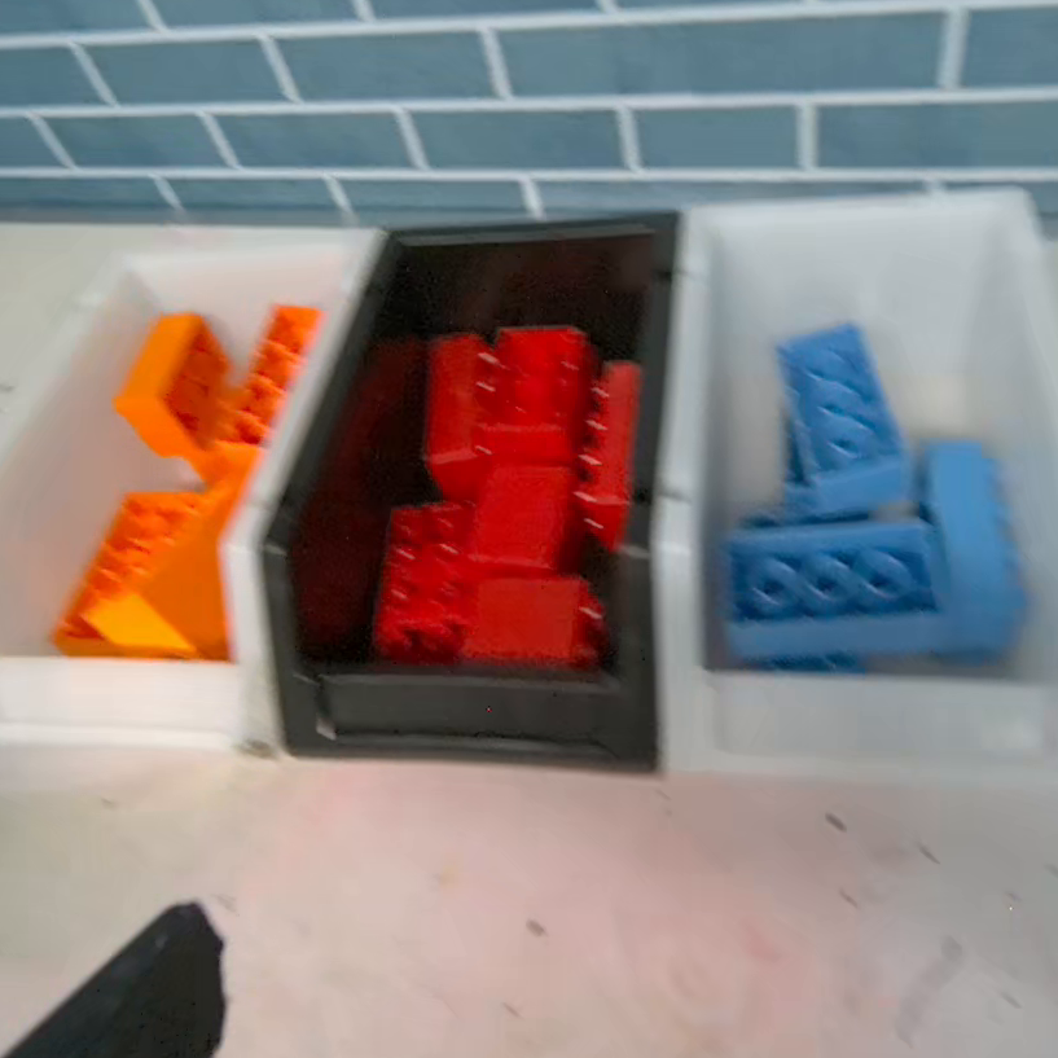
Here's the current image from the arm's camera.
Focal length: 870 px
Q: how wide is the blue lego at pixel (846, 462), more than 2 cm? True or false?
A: true
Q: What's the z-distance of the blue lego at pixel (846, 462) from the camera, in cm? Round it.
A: 29 cm
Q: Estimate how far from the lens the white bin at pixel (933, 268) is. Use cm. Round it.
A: 33 cm
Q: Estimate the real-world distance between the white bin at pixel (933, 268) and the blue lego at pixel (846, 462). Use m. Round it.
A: 0.09 m
